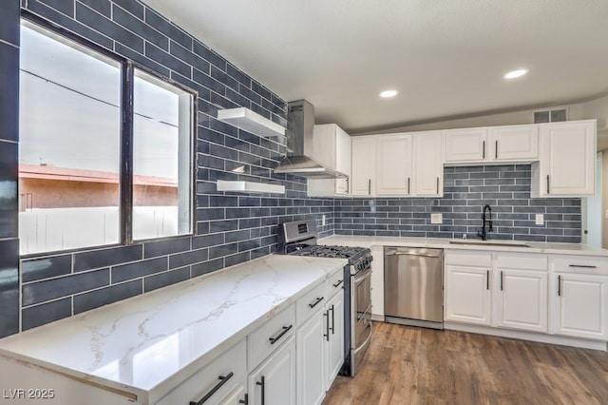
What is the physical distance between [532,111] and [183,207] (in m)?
3.76

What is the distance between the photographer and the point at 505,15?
1668 millimetres

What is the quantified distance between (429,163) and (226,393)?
3250mm

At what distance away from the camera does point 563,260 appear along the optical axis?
2896mm

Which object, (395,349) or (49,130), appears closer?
(49,130)

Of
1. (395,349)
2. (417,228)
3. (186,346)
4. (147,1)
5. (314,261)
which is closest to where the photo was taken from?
(186,346)

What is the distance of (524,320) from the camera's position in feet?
9.93

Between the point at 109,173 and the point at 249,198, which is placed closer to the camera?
the point at 109,173

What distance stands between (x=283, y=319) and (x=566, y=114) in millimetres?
3731

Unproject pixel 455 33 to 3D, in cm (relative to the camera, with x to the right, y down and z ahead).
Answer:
(90, -100, 183)

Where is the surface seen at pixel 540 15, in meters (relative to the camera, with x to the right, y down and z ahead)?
(1.27, -1.01, 1.68)

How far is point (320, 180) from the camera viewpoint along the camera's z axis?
3.38m

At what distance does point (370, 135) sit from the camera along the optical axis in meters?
3.82

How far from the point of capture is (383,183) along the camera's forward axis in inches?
148

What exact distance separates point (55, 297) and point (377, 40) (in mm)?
2051

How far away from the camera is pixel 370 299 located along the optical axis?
293 cm

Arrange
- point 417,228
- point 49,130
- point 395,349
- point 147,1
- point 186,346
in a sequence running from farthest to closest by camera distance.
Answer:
1. point 417,228
2. point 395,349
3. point 147,1
4. point 49,130
5. point 186,346

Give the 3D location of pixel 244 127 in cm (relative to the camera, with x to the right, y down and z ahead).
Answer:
(-42, -52, 218)

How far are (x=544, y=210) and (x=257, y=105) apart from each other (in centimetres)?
328

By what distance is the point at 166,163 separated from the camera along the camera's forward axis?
1.71m

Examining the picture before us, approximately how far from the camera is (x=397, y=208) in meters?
4.00

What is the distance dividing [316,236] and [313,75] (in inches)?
66.1

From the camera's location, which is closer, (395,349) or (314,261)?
(314,261)
